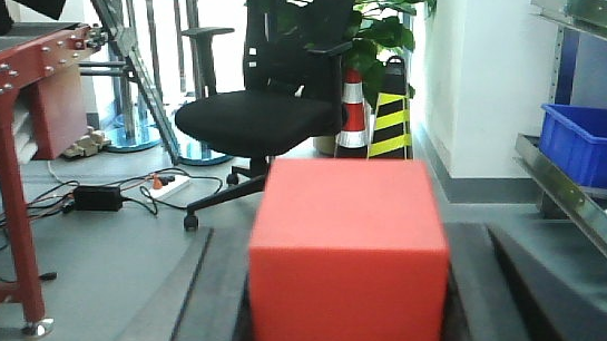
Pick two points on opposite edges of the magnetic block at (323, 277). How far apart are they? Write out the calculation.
Physical span ≈ 3.1 cm
Edges: (250, 277), (446, 277)
Apparent span = 446 − 250 = 196 px
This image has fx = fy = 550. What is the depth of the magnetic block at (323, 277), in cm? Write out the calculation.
Depth = focal length × physical span ÷ apparent span = 550 × 3.1 ÷ 196 = 8.7 cm
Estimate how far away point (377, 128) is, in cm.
218.8
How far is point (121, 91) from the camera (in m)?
2.883
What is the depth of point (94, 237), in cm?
203.8
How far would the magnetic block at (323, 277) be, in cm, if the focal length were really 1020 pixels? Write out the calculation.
Depth = focal length × physical span ÷ apparent span = 1020 × 3.1 ÷ 196 = 16.1 cm
